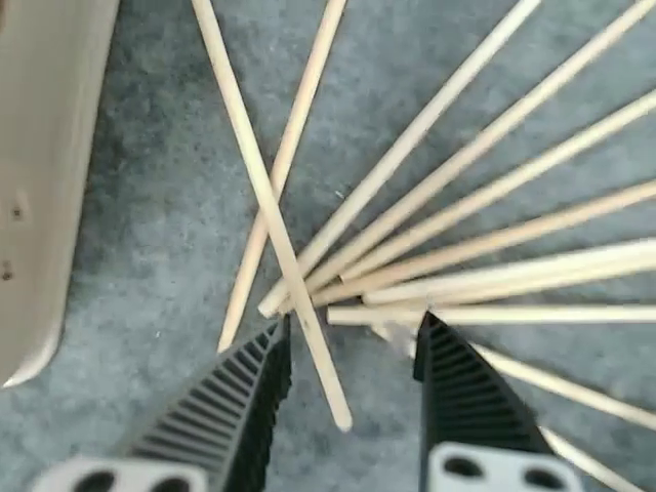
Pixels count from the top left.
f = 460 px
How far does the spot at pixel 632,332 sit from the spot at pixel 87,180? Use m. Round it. ~0.19 meters
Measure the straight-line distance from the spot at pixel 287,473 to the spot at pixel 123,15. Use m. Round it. ~0.15 meters
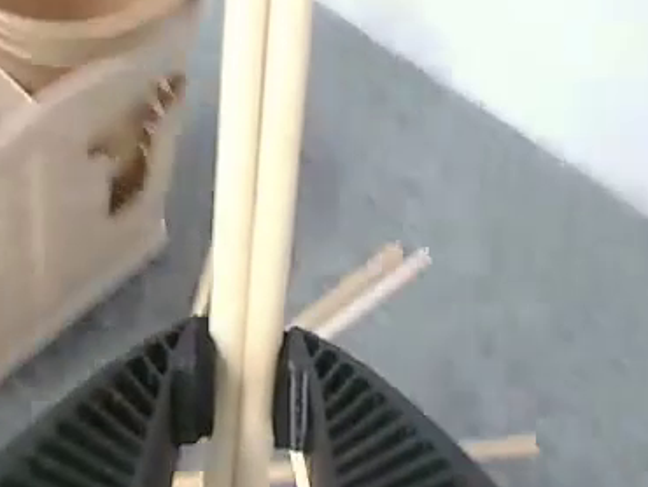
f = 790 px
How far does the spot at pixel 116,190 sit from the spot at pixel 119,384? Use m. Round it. ~0.23 meters
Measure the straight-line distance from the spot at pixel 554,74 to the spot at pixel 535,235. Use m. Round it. ~0.10 meters
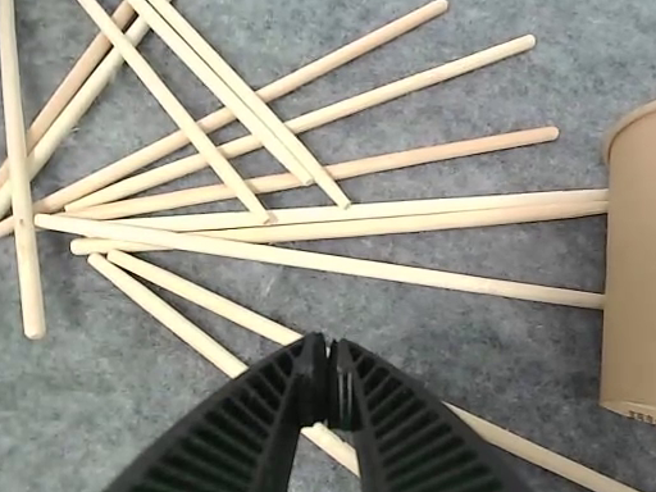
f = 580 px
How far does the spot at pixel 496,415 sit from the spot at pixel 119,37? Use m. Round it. ~0.19 meters
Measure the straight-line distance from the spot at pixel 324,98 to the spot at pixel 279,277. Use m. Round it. ~0.07 meters
